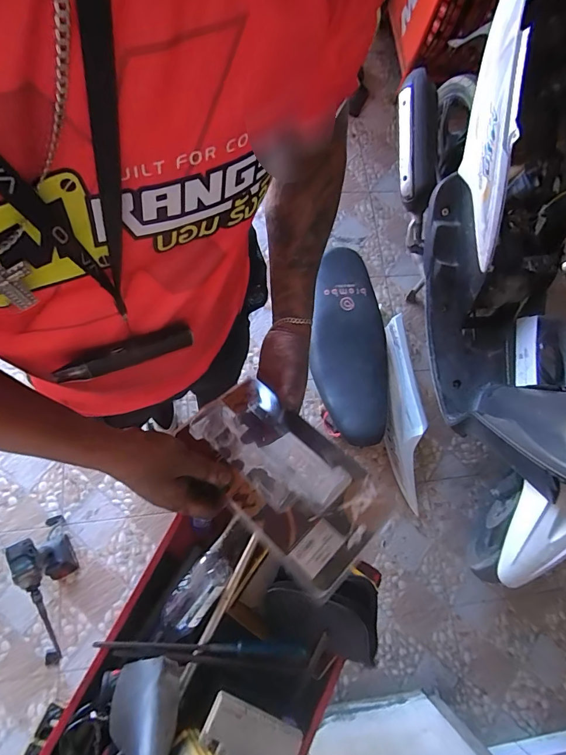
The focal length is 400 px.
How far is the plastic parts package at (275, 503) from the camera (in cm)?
44.6
